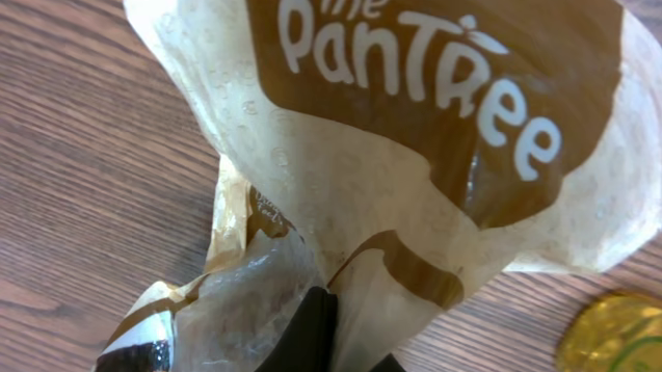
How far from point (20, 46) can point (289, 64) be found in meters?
0.119

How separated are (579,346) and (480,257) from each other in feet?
0.223

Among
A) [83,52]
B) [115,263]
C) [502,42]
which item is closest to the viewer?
[502,42]

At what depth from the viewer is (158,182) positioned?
0.153 m

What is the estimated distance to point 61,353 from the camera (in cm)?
19.3

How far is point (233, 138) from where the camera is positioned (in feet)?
0.402

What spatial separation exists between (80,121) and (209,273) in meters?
0.090

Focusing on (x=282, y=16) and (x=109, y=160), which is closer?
(x=282, y=16)

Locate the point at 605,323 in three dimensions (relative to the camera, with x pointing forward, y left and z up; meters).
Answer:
(0.142, -0.117, -0.059)

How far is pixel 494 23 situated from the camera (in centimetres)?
11.3

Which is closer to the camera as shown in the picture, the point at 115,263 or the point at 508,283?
the point at 508,283

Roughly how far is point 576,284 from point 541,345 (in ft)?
0.110

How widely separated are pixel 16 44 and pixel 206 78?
91 mm

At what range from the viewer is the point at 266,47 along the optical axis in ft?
0.398

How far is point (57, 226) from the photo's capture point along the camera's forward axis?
16.7 cm

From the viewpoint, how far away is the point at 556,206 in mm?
127

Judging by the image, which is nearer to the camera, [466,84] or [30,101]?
[466,84]

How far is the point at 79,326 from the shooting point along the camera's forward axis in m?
0.185

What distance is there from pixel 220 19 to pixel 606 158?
0.149m

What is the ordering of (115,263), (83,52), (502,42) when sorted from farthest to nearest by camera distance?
1. (115,263)
2. (83,52)
3. (502,42)

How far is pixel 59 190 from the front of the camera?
160 millimetres

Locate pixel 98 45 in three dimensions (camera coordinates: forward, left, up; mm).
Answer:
(138, 96, 58)

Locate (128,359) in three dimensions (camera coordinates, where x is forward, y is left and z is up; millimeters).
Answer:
(127, 77, -66)
